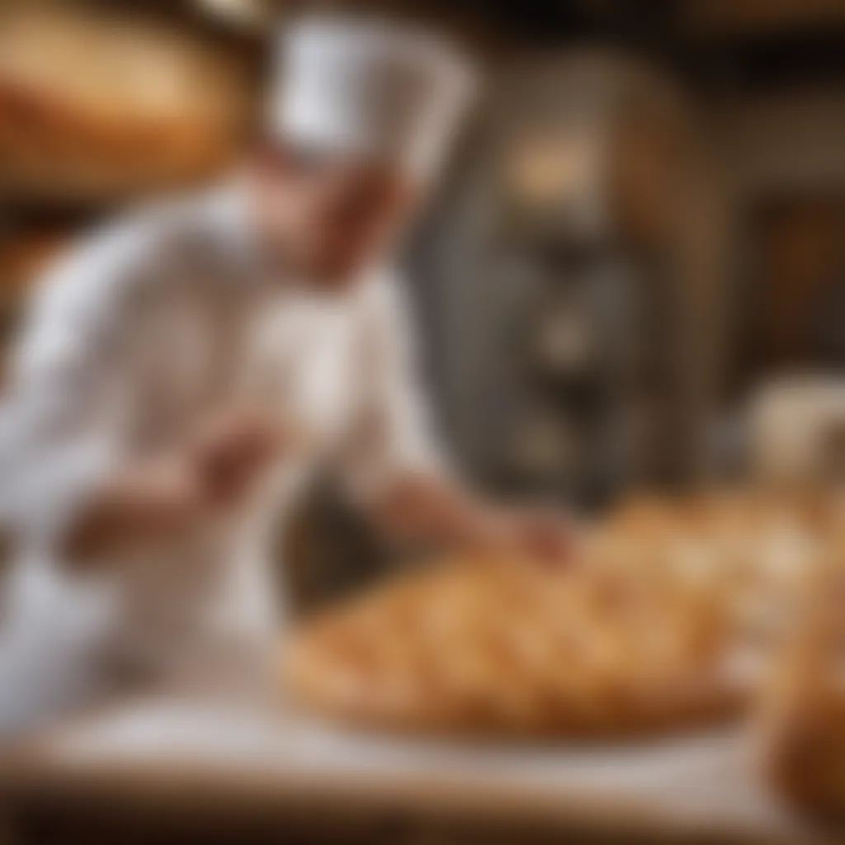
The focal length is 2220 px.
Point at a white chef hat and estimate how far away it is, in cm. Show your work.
Location: (370, 92)
Endpoints: (276, 74), (464, 108)
Size in the image = √((464 − 276)² + (108 − 74)²) = 191 px
Physical size ≈ 25.0 cm
Depth = focal length × physical size ÷ size in the image = 2220 × 25.0 ÷ 191 = 290.6 cm
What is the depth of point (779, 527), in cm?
309.1
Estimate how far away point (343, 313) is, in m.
2.932
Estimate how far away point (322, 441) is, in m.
3.045
